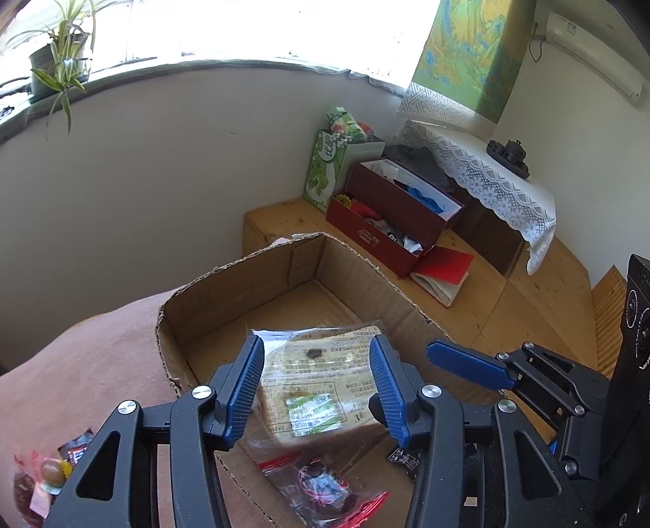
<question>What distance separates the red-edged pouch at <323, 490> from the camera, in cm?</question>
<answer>roughly 11.3 cm</answer>
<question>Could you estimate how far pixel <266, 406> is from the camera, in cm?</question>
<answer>roughly 14.5 cm</answer>
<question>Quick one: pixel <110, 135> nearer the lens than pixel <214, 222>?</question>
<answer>yes</answer>
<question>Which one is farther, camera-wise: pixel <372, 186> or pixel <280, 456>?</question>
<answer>pixel <372, 186></answer>
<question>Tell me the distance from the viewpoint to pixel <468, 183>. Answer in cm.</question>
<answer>roughly 85.2 cm</answer>
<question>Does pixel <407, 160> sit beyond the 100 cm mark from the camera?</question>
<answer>no</answer>
